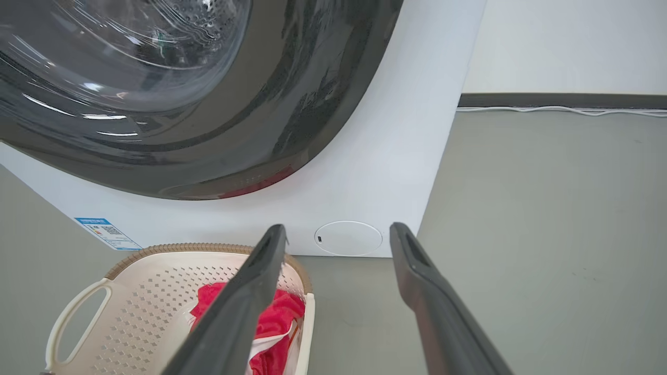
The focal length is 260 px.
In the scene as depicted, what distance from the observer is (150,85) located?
25.5 centimetres

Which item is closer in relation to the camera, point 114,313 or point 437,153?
point 437,153

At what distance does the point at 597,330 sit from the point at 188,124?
0.639 meters

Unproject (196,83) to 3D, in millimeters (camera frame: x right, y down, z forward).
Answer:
(-131, -101, 245)

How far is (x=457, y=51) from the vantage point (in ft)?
0.623

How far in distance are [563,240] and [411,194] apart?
381mm

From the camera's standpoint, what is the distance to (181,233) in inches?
17.86

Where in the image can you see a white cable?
(561,108)

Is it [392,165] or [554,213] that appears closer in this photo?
[392,165]

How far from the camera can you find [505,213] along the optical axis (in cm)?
51.8

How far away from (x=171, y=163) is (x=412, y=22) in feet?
0.887

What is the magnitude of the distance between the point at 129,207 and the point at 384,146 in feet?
1.331

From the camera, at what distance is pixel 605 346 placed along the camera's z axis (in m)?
0.360

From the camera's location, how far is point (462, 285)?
441 millimetres

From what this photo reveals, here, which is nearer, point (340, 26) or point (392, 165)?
point (340, 26)

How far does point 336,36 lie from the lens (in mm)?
161

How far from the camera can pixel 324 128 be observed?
0.702 ft

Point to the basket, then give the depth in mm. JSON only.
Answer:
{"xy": [156, 292], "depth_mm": 392}

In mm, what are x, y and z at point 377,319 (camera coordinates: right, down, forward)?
(74, 214, 415)
